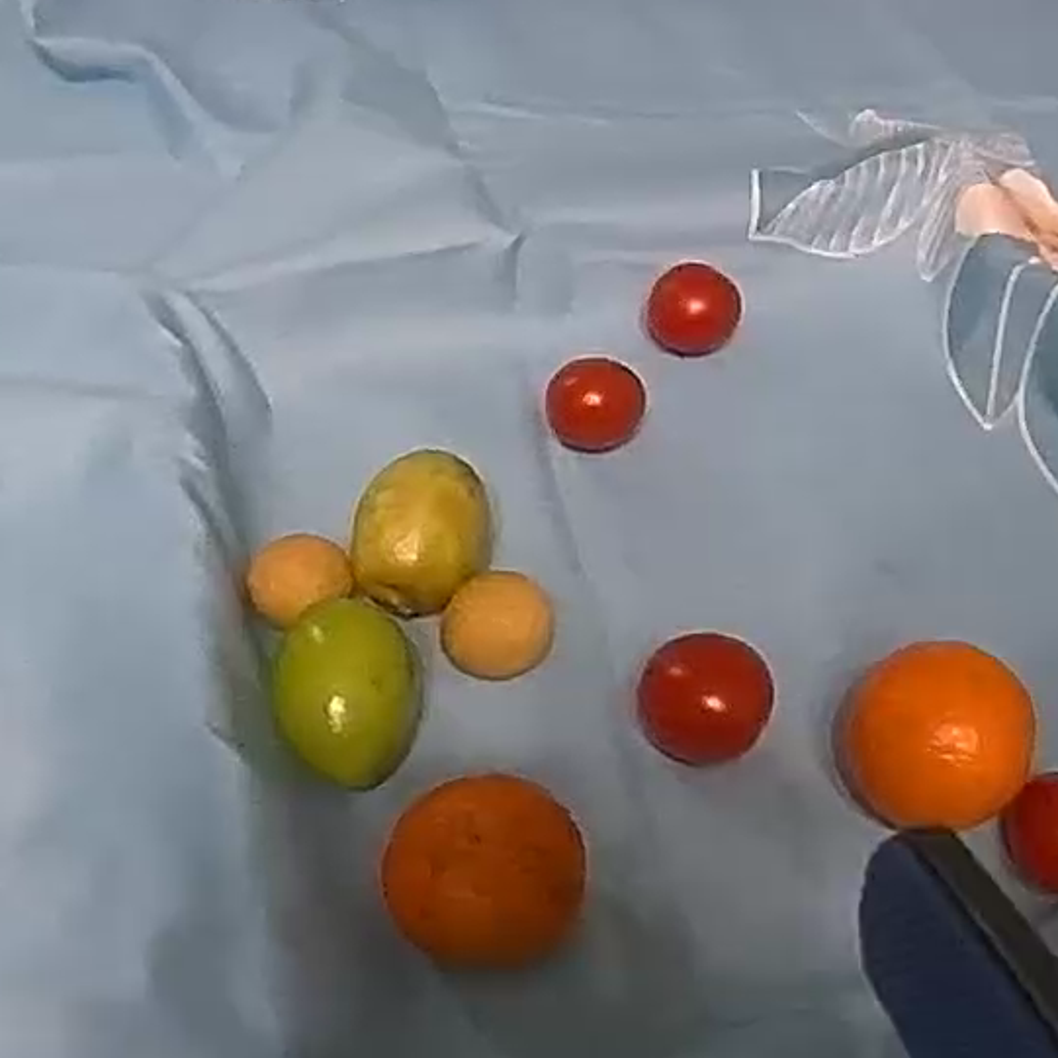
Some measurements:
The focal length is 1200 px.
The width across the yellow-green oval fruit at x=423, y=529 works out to 0.04 meters.
